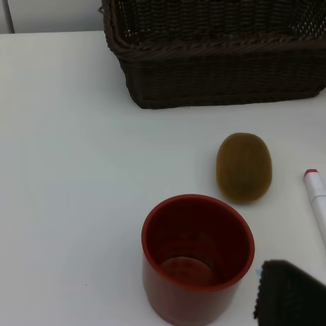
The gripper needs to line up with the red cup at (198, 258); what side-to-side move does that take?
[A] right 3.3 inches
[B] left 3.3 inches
A
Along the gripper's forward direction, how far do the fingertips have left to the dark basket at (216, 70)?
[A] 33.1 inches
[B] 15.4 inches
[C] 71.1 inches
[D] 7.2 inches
B
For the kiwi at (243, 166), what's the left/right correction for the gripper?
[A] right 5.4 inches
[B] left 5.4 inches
A
